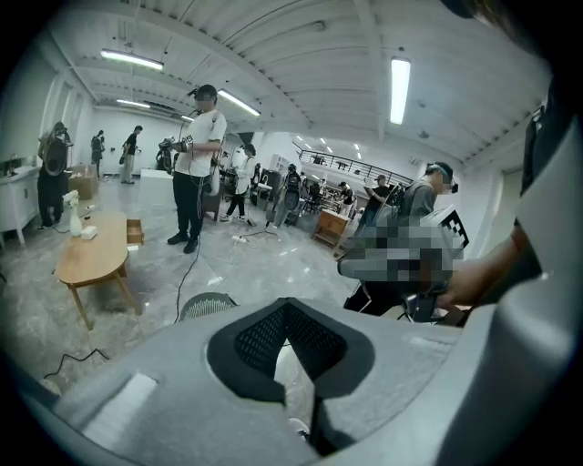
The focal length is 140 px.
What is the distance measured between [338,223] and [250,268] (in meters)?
2.040

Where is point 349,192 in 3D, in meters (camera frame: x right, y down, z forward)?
(1.517, -0.980, 3.251)

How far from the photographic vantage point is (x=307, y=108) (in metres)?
2.512

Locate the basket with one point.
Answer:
(207, 305)

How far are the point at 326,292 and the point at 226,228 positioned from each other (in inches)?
74.09

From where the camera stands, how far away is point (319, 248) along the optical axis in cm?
281.2

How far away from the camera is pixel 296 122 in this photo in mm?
3223

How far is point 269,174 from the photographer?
405.5cm

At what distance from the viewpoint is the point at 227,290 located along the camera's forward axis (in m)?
1.158

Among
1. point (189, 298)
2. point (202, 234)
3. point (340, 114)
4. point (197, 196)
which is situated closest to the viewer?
point (189, 298)

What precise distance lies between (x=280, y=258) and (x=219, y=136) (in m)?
1.681

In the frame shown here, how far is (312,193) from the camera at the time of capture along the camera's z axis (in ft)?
14.769

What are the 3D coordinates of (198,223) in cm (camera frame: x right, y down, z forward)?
(-105.4, -8.8, 142.2)

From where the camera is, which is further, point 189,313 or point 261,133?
point 261,133

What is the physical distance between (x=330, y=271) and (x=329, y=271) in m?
0.021

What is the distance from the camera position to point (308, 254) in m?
2.384

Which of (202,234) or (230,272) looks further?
(202,234)

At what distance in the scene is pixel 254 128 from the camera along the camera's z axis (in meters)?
4.079
